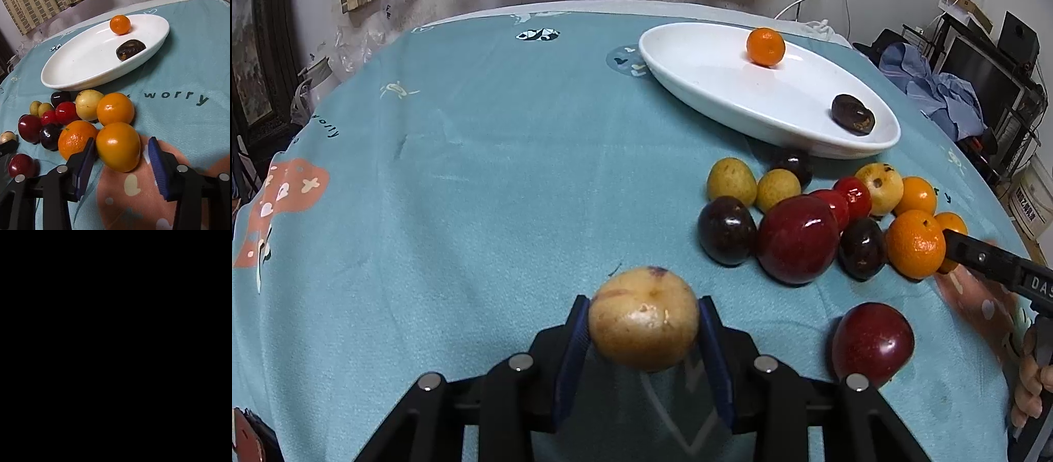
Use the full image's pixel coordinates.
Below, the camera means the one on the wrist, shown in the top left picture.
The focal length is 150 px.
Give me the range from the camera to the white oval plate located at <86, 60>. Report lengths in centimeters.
roughly 27.9 cm

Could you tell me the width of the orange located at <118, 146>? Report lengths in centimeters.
roughly 3.5 cm

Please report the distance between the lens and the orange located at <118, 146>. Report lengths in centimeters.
roughly 10.4 cm

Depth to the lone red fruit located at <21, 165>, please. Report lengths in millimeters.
roughly 127 mm

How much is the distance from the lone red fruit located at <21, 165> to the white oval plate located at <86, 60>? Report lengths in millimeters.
roughly 223 mm

